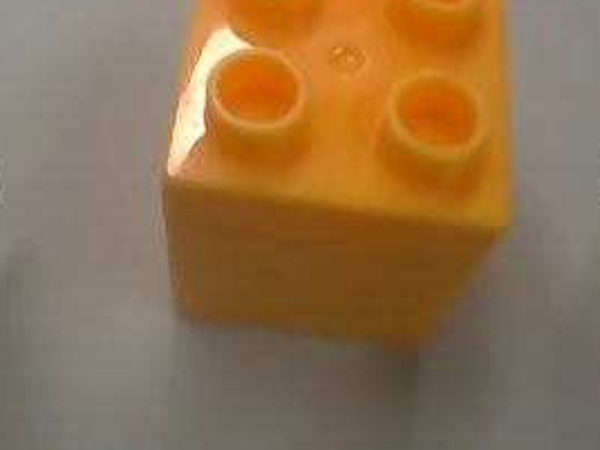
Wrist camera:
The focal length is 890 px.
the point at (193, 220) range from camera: 8.5 cm
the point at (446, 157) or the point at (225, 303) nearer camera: the point at (446, 157)
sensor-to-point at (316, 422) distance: 10.1 cm
